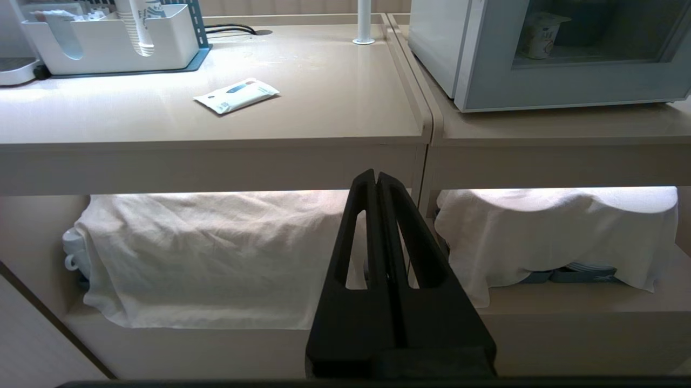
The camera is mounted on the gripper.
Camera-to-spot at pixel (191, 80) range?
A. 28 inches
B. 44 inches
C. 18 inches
A.
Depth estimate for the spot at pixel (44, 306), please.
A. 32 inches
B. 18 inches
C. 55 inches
A.
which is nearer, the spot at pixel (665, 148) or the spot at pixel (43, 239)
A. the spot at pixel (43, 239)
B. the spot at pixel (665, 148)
B.
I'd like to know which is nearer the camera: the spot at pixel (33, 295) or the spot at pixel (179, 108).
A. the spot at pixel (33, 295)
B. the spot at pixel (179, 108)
B.
